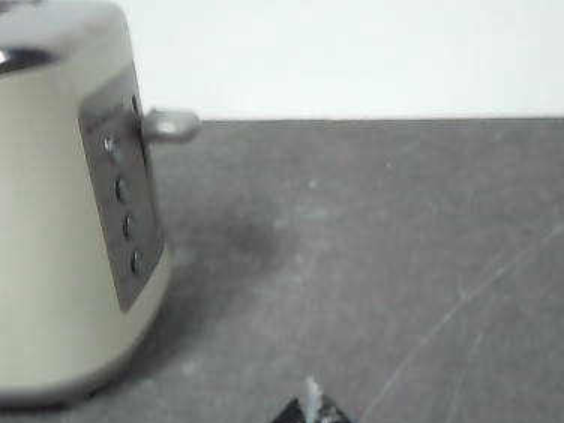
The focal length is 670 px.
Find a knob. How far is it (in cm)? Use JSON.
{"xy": [168, 123], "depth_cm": 35.5}
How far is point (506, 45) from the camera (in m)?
0.700
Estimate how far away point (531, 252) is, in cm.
47.6
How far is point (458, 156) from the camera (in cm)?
64.5
